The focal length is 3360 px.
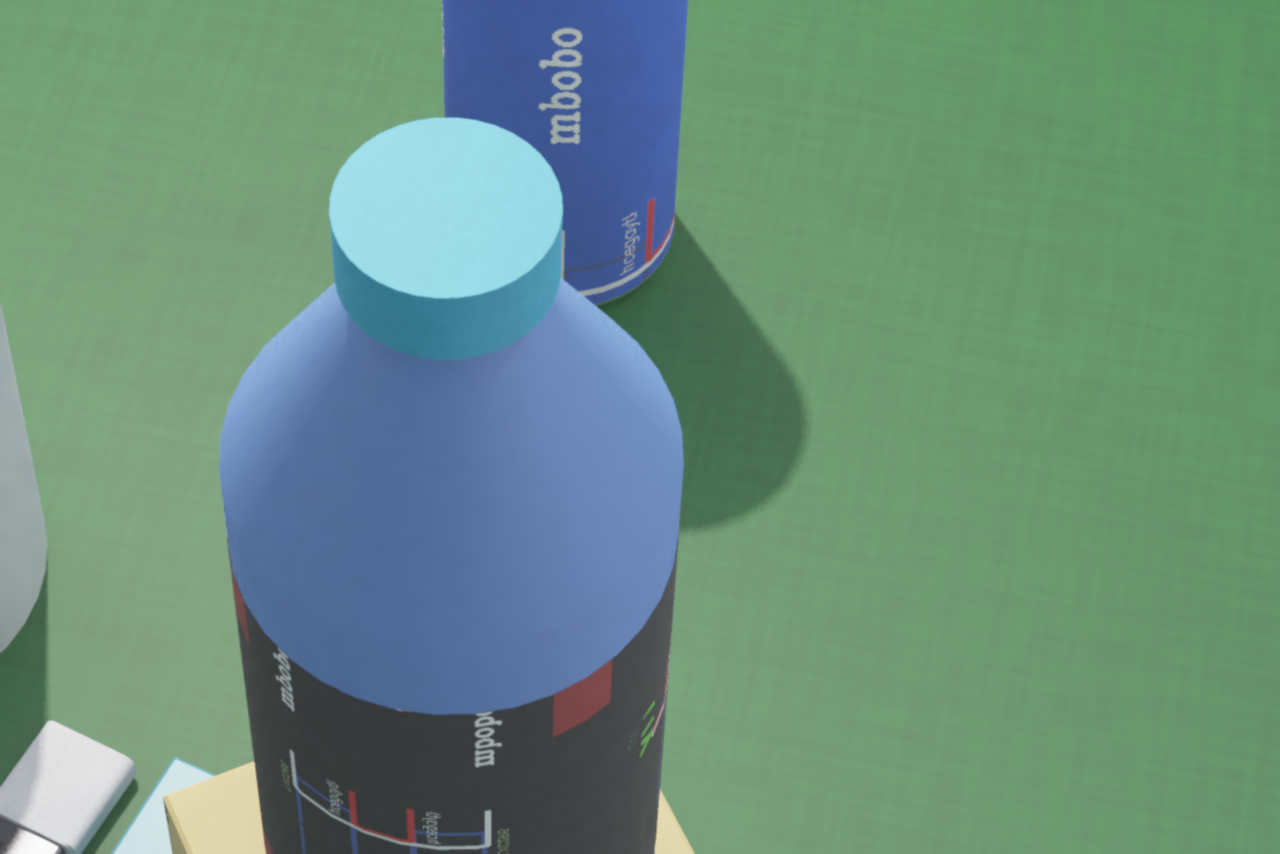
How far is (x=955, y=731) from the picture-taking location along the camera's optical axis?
71.3 cm

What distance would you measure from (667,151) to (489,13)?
0.218ft

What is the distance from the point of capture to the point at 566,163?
0.728 metres

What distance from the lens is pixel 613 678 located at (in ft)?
1.584

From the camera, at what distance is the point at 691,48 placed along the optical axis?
2.704ft

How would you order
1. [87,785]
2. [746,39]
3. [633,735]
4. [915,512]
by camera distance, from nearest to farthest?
[633,735]
[87,785]
[915,512]
[746,39]

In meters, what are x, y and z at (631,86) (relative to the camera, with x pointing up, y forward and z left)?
(0.072, 0.714, 0.002)

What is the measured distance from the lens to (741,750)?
70.9cm

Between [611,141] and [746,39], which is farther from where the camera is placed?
[746,39]

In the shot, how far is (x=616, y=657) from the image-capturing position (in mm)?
479

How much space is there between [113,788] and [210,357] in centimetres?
11.7

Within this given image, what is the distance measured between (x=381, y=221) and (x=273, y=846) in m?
0.147

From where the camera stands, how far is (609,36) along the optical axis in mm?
698

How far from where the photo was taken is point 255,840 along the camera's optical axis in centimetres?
58.0

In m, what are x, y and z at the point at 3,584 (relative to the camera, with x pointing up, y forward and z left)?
(-0.033, 0.703, 0.133)

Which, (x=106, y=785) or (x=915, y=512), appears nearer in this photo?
(x=106, y=785)

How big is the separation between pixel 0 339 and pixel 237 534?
0.213 metres

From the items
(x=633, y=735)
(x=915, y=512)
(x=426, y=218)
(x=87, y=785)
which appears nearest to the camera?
(x=426, y=218)

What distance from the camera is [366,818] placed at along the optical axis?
50.1cm

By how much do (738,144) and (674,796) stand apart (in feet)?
0.590

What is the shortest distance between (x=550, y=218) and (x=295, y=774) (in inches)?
4.54

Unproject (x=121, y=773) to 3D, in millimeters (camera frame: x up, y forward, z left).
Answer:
(-72, 693, 107)
